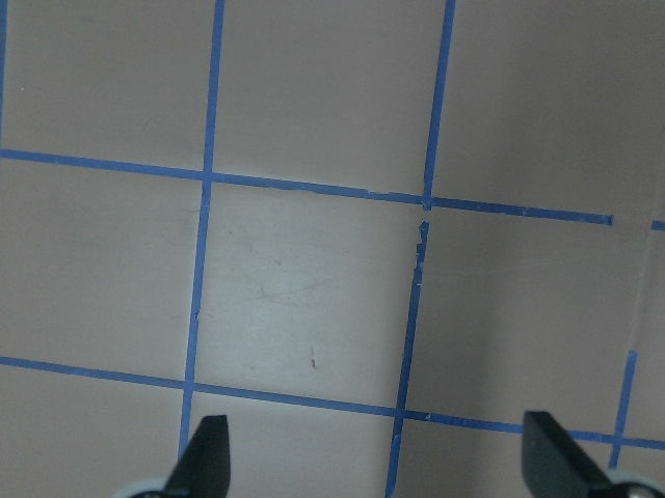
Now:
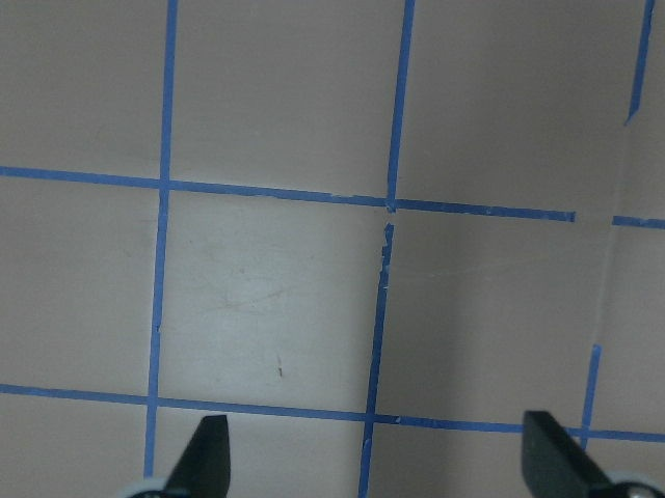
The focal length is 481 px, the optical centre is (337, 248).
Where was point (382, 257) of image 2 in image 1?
[417, 255]
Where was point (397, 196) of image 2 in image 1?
[433, 194]
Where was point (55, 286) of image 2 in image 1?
[101, 272]
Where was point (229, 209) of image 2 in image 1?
[268, 202]
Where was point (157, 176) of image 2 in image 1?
[200, 168]
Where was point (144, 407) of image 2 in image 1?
[181, 391]
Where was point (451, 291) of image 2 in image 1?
[485, 290]
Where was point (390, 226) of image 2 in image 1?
[425, 224]
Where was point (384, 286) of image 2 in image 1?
[418, 283]
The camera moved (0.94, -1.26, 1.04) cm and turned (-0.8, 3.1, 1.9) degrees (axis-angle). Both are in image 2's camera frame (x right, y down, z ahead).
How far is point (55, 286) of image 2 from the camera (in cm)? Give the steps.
Same point in image 1: (101, 272)
Lens distortion: small
Corrected for the turn = (101, 272) rotated by (0.8, -3.1, -1.9) degrees = (69, 274)
Parallax in x = 69 - 55 = 14 px
Pixels from centre = 69 - 337 = -268 px
Depth = (focal length * move right - pixels from centre * move ahead) / parallax = (481 * 0.94 - (-268) * 1.04) / 14 = (452.14 - (-278.72)) / 14 = 730.86 / 14 = 52.2 cm
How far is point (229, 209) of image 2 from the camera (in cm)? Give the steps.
Same point in image 1: (268, 202)
Lens distortion: small
Corrected for the turn = (268, 202) rotated by (0.8, -3.1, -1.9) degrees = (239, 198)
Parallax in y = 198 - 209 = -11 px
Pixels from centre = 198 - 248 = -50 px
Depth = (focal length * move down - pixels from centre * move ahead) / parallax = (481 * (-1.26) - (-50) * 1.04) / (-11) = (-606.06 - (-52)) / (-11) = -554.06 / (-11) = 50.4 cm
